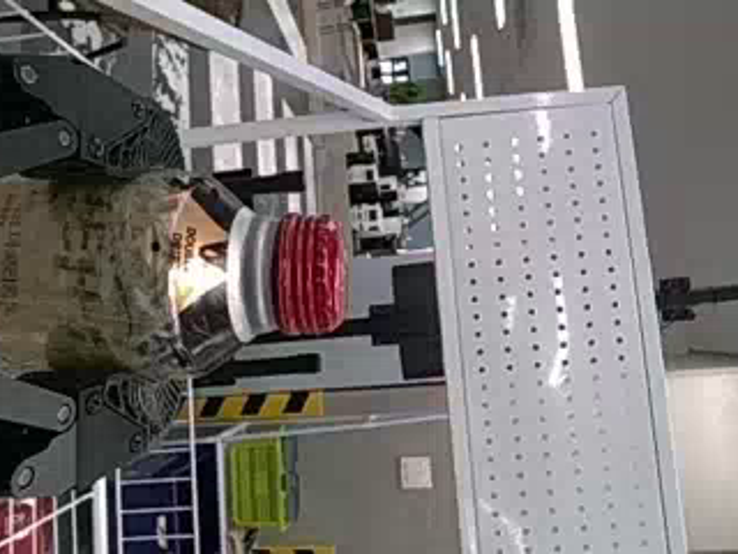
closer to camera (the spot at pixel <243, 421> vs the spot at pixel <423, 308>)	the spot at pixel <423, 308>
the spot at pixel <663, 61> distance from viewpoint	2.47m
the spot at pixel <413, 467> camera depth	2.01m
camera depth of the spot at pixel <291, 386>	2.18m
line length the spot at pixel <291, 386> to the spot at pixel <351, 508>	0.56m
